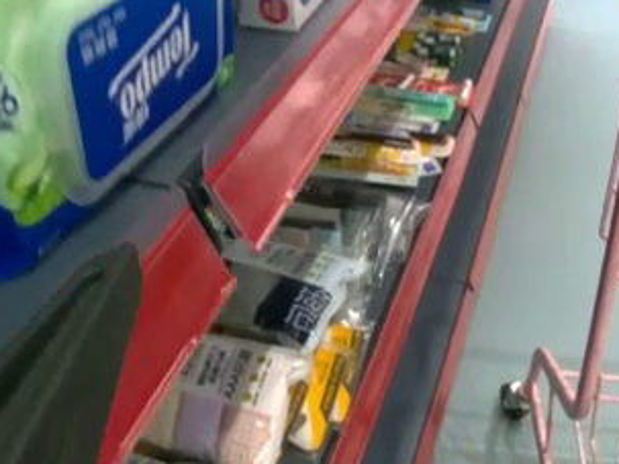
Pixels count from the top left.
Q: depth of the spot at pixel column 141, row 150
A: 271 mm
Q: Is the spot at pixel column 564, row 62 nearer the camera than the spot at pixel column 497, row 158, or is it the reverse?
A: the spot at pixel column 497, row 158
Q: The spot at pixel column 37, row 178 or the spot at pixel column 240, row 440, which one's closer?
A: the spot at pixel column 37, row 178
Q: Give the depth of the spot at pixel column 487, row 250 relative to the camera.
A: 1467 mm
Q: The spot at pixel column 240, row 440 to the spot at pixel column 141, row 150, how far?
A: 400 mm
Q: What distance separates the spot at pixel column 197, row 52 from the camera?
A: 285 mm
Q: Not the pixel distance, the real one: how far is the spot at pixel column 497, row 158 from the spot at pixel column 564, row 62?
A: 799 mm
